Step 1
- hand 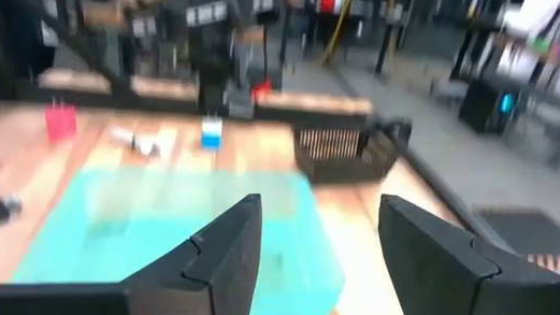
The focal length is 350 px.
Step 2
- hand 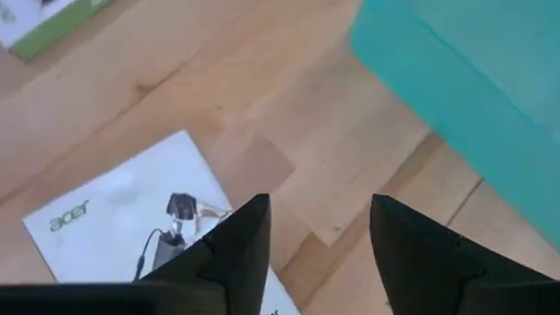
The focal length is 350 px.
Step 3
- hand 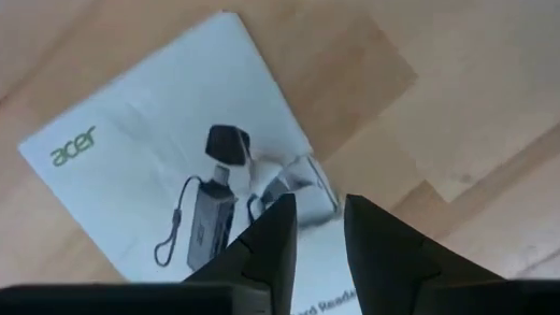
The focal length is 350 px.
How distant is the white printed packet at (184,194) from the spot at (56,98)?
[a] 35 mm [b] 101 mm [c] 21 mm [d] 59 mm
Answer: d
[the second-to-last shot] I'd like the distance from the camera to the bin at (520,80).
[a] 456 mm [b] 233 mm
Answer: b
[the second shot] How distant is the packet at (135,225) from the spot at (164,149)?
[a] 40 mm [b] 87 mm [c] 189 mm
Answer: a
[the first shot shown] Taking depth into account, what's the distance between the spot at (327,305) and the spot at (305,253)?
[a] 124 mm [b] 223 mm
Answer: a
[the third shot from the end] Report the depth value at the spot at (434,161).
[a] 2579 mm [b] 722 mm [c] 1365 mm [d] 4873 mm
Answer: a
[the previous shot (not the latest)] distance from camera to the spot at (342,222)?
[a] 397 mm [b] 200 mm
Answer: b
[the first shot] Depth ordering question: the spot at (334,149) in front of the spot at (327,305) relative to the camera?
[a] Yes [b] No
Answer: b
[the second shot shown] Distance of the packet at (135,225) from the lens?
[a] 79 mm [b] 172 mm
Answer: b
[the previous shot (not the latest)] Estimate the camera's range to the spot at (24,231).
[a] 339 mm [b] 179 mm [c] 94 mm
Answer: b
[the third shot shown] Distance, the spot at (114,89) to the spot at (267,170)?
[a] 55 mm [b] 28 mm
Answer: a
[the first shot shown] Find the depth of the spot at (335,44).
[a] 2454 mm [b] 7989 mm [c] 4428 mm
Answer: c
